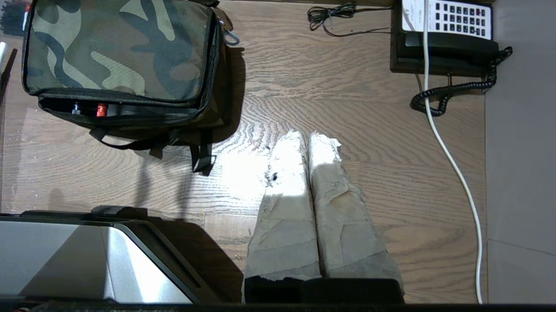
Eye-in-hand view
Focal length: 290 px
Q: Between the camouflage bag at pixel (118, 47) and the spot at (467, 37), how far is it (centimetres)?
A: 68.3cm.
Q: i need the depth for the camouflage bag at pixel (118, 47)
In centimetres, please.
A: 49.1cm.
Q: I want to know how far the spot at (40, 260) is from the camera. In centimetres, please.
A: 38.2cm.
Q: At what distance from the camera does the spot at (540, 227) appear (centimetres)?
A: 49.1cm.
Q: In three-dimensional space, how far apart are the spot at (221, 155) and the spot at (540, 227) (centimetres)?
A: 61.8cm.
Q: Does the camera see the spot at (433, 291) from a shorter distance than the spot at (209, 33)? True or false?
A: False.
